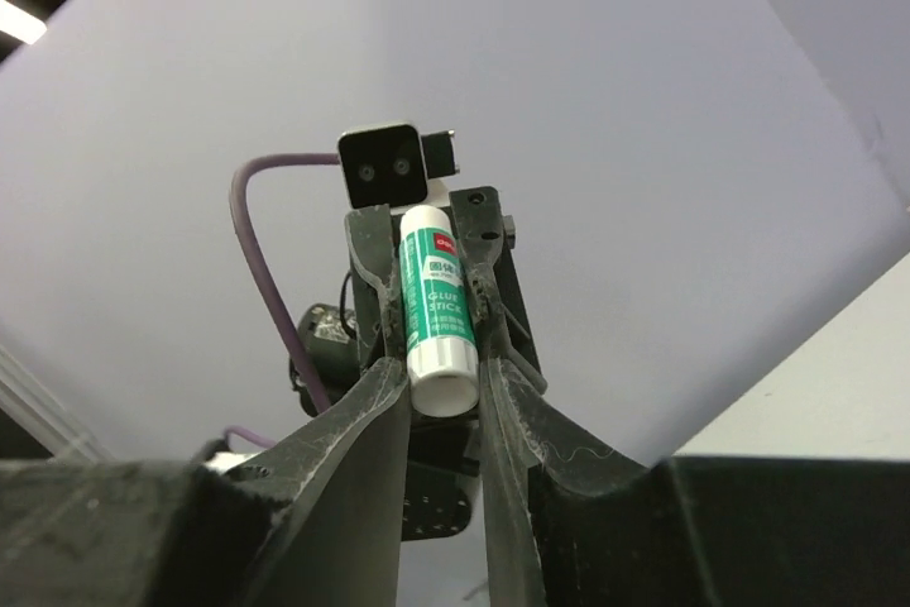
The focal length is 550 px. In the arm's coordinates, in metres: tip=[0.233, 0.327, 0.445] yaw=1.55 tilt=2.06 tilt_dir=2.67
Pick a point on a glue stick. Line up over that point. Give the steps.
Glue stick: pixel (441, 350)
Spot straight below the gripper: (443, 369)
Gap right in the picture ≈ 0.004 m
Gap up in the picture ≈ -0.005 m (as if seen from straight overhead; perspective puts the point's pixel above the landing spot)
Picture right, in the arm's axes = (cos(yaw), sin(yaw)) = (cos(1.55), sin(1.55)) = (0.021, 1.000)
Picture up, in the arm's axes = (-sin(yaw), cos(yaw)) = (-1.000, 0.021)
Move = gap right × picture right + gap up × picture up = 0.004 × (0.021, 1.000) + (-0.005) × (-1.000, 0.021) = (0.005, 0.004) m
Goal = tip + move = (0.233, 0.327) + (0.005, 0.004) = (0.238, 0.331) m
Length of the move = √(0.005² + 0.004²) = 0.006 m
Lined up before moving (within 0.02 m)? 0.006 < 0.02, so yes
